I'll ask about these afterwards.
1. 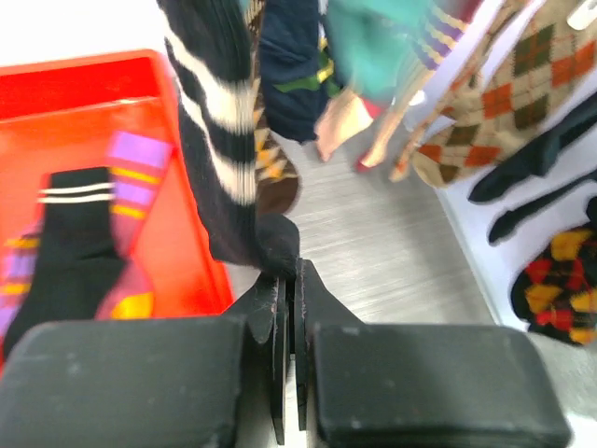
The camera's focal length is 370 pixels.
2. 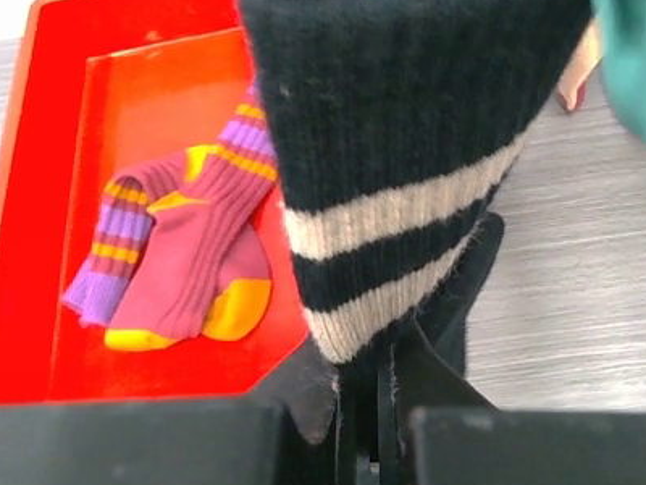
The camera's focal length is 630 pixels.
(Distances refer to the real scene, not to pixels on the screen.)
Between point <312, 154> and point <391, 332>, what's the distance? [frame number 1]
21.3 inches
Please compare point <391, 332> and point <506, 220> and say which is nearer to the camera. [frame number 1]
point <391, 332>
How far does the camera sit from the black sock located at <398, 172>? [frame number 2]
3.0 inches
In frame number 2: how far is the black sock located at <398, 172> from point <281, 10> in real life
0.9 inches
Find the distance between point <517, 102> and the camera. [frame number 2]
3.0 inches
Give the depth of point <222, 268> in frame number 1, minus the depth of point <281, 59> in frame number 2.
13.2 inches
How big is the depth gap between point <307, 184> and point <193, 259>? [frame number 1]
3.0 inches
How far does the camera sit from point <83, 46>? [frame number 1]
18.9 inches
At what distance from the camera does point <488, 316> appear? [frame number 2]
18.6 inches
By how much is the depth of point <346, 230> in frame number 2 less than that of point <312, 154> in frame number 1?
19.1 inches
